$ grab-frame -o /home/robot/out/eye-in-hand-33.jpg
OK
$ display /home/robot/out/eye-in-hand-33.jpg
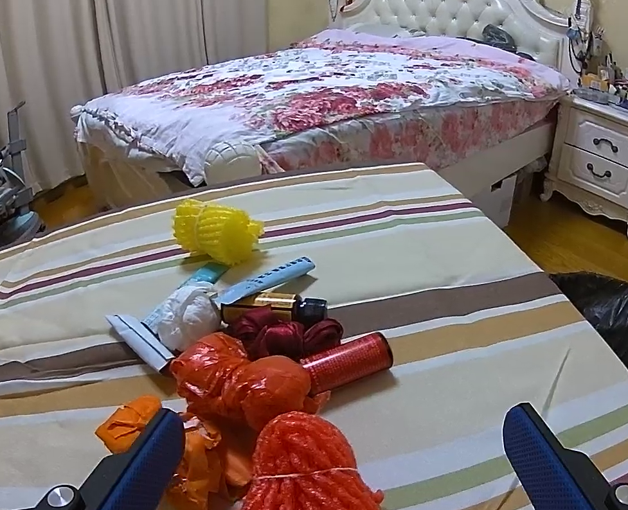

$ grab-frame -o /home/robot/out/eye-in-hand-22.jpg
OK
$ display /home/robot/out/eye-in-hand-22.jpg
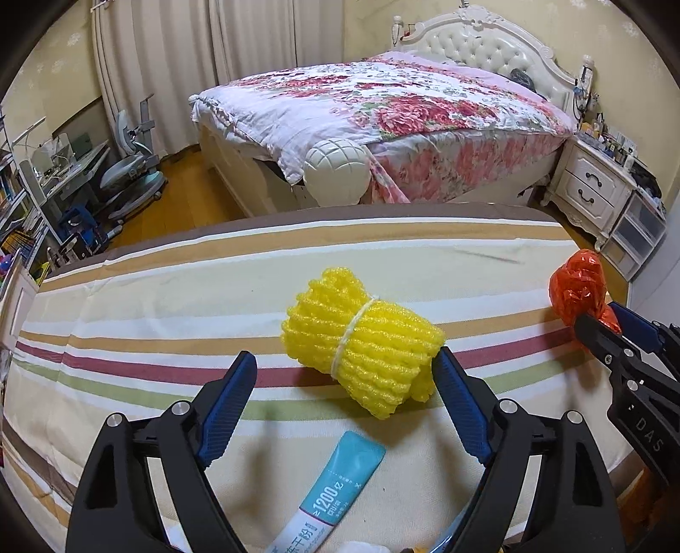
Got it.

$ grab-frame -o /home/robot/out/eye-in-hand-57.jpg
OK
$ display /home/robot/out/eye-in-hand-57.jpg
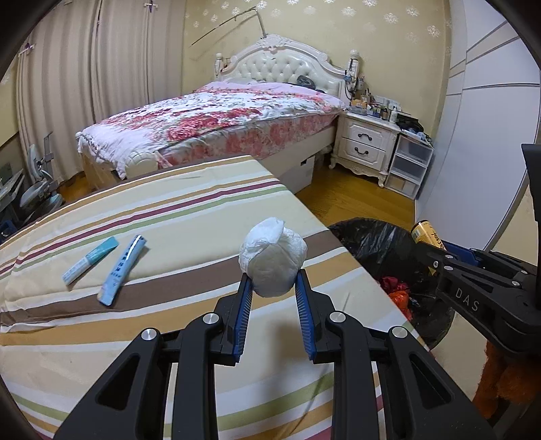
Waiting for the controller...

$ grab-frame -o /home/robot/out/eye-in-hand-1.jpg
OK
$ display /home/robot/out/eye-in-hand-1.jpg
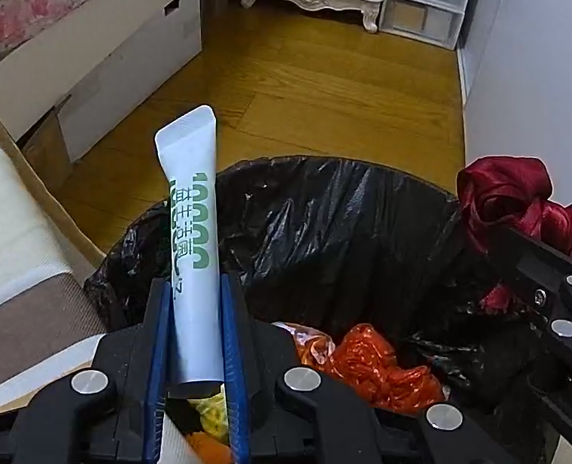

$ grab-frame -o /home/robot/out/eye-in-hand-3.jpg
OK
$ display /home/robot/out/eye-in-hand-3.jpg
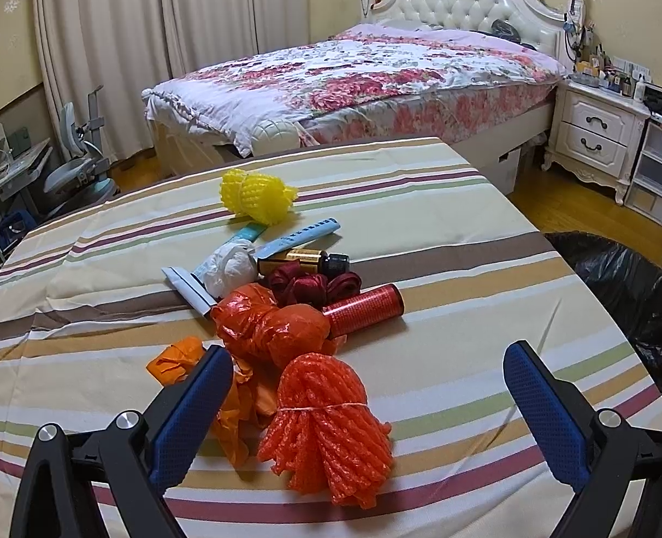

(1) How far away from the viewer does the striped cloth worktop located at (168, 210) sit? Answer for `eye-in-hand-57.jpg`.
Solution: 26.1cm
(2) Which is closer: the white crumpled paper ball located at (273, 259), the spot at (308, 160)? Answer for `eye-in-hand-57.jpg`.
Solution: The white crumpled paper ball located at (273, 259)
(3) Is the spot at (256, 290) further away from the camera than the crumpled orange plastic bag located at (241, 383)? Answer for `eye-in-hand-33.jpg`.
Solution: Yep
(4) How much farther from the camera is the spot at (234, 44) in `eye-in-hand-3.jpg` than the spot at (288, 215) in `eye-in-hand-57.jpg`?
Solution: 209.2cm
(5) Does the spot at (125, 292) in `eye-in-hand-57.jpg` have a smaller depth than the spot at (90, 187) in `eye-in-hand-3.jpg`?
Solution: Yep
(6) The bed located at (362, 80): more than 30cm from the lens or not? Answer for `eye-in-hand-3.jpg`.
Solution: Yep
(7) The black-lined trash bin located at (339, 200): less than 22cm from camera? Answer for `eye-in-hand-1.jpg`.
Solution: Nope
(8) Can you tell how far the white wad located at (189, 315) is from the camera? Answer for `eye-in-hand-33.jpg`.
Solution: 23.6cm
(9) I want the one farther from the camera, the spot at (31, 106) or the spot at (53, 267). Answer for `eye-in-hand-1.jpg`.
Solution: The spot at (31, 106)
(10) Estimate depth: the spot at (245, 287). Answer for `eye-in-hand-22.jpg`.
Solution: 17.9cm
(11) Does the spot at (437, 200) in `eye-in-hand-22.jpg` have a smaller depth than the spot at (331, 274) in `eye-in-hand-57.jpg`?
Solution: Nope
